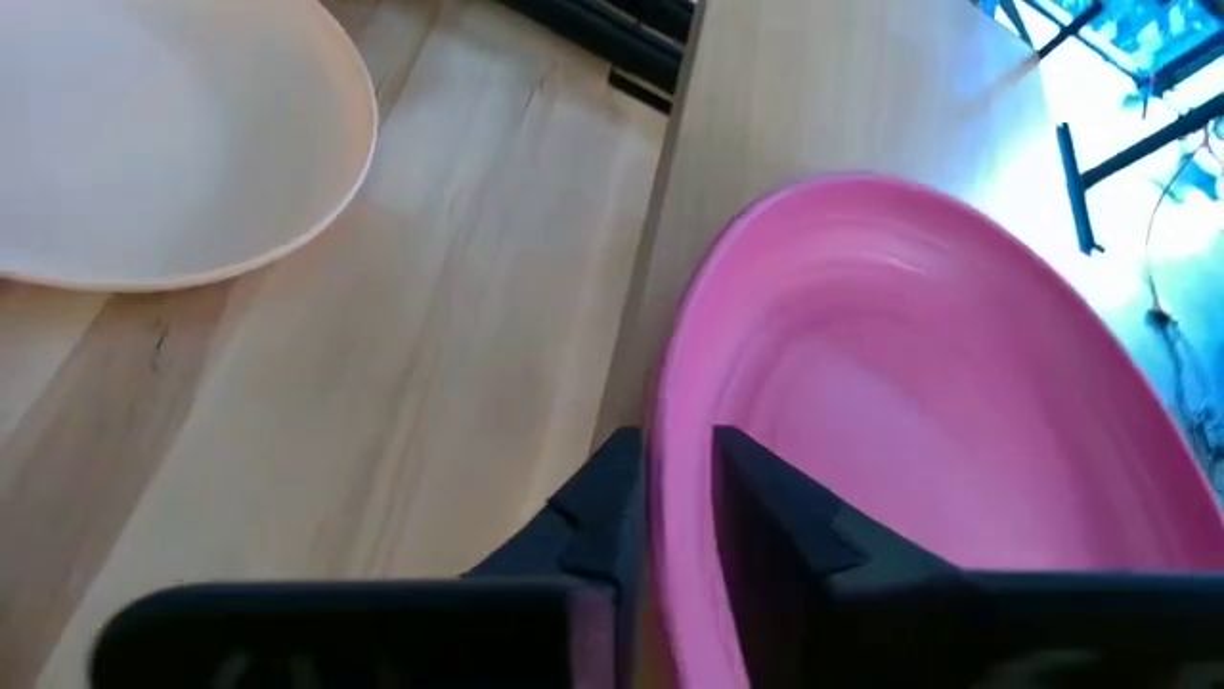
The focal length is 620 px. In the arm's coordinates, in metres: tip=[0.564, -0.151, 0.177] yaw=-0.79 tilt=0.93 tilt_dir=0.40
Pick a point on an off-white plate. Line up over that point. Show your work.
Off-white plate: pixel (188, 111)
Spot straight below the gripper: (665, 461)
Offset right in the image ≈ -0.143 m
Offset up in the image ≈ 0.181 m
Image right, in the arm's axes = (cos(yaw), sin(yaw)) = (cos(-0.79), sin(-0.79)) = (0.704, -0.710)
Image up, in the arm's axes = (-sin(yaw), cos(yaw)) = (0.710, 0.704)
Move = offset right × image right + offset up × image up = -0.143 × (0.704, -0.710) + 0.181 × (0.710, 0.704) = (0.028, 0.229) m
Goal = tip + move = (0.564, -0.151) + (0.028, 0.229) = (0.592, 0.078) m
Distance to move = √(0.028² + 0.229²) = 0.231 m
Lined up before the move (within 0.02 m)? 0.231 ≥ 0.02, so no
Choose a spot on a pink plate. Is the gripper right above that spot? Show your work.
Pink plate: pixel (886, 341)
Spot straight below the gripper: (665, 461)
Offset right in the image ≈ 0.084 m
Offset up in the image ≈ 0.051 m
Image right, in the arm's axes = (cos(yaw), sin(yaw)) = (cos(-0.79), sin(-0.79)) = (0.704, -0.710)
Image up, in the arm's axes = (-sin(yaw), cos(yaw)) = (0.710, 0.704)
Move = offset right × image right + offset up × image up = 0.084 × (0.704, -0.710) + 0.051 × (0.710, 0.704) = (0.095, -0.024) m
Goal = tip + move = (0.564, -0.151) + (0.095, -0.024) = (0.659, -0.175) m
Distance to move = √(0.095² + (-0.024)²) = 0.098 m
Lined up (within 0.02 m)? 0.098 ≥ 0.02, so no
